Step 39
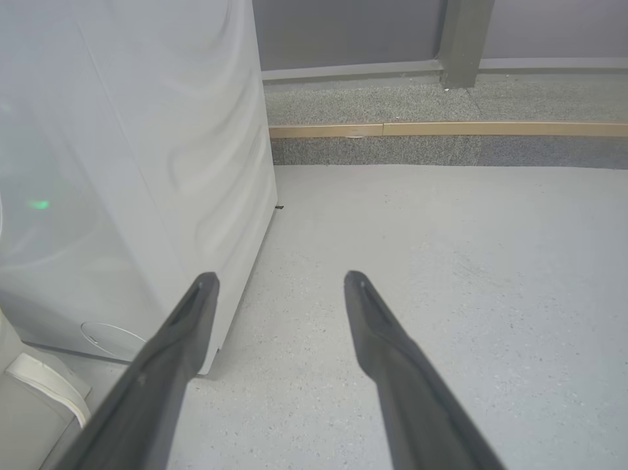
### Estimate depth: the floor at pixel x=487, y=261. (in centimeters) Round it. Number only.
62

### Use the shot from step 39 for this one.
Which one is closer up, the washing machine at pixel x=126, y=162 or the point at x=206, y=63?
washing machine at pixel x=126, y=162

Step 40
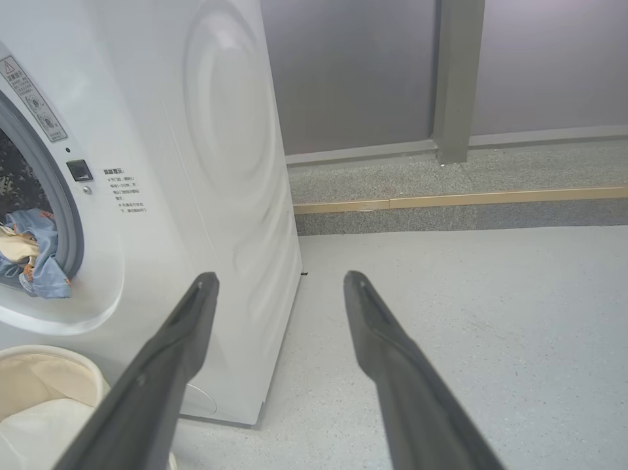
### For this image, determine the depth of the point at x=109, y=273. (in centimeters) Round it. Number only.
38

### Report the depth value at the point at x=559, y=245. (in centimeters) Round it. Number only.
87

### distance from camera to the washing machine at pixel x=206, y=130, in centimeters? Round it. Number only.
38

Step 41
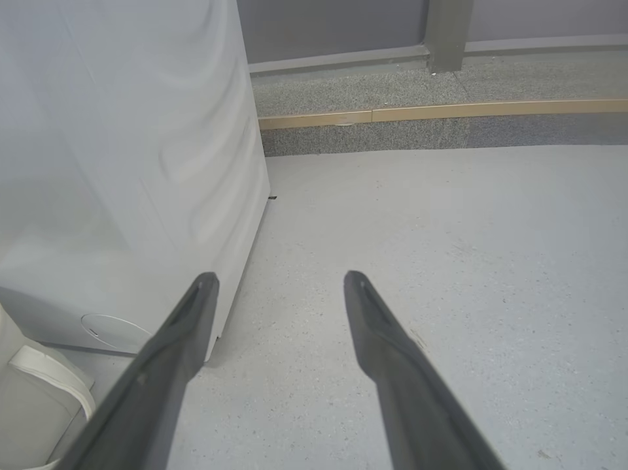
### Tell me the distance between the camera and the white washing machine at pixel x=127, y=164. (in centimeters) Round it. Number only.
27

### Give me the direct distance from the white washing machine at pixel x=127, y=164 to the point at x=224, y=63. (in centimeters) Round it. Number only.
27

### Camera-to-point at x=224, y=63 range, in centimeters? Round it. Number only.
46

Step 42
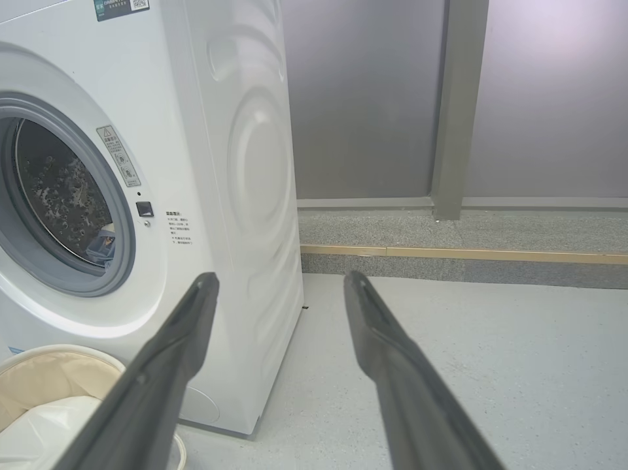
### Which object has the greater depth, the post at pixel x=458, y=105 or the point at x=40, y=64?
post at pixel x=458, y=105

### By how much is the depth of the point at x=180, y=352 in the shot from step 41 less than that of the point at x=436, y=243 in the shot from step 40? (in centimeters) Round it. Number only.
86

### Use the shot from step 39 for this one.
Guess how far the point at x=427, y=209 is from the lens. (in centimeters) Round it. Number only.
73

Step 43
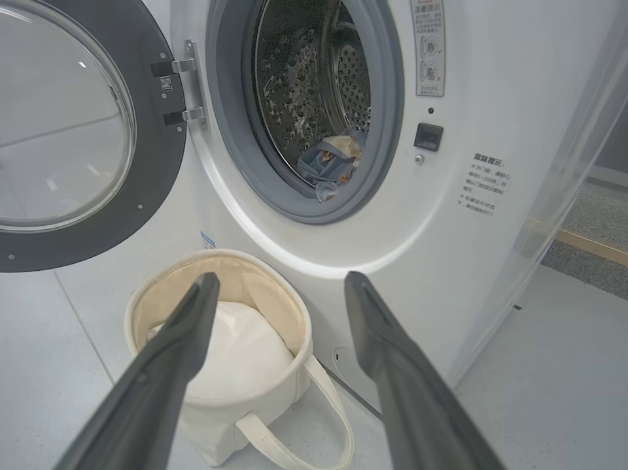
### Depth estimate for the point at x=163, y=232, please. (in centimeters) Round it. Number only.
99

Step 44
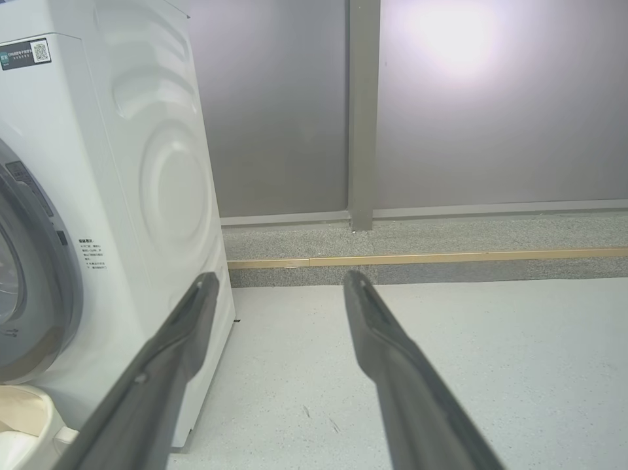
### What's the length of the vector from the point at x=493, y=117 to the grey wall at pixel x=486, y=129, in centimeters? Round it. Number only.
5

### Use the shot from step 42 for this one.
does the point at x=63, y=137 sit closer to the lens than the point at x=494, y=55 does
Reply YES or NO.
YES

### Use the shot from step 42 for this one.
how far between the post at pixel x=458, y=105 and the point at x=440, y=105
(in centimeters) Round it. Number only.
7

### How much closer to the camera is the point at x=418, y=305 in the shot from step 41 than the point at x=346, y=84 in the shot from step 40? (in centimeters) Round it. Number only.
52

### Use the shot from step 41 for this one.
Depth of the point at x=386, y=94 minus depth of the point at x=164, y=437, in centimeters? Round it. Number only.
80

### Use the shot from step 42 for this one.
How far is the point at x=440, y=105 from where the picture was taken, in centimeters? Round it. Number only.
112

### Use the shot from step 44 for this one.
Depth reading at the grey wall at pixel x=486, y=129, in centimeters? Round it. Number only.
126

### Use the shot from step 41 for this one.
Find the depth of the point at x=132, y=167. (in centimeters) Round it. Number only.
28

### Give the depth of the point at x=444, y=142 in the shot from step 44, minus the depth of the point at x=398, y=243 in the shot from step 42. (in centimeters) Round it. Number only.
20

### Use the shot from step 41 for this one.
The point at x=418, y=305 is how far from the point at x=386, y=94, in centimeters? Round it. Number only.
59

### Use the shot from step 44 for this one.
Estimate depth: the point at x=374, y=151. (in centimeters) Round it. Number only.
123

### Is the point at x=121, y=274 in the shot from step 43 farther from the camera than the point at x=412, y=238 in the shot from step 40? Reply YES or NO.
NO

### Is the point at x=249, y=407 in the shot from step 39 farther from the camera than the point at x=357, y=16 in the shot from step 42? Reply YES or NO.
NO

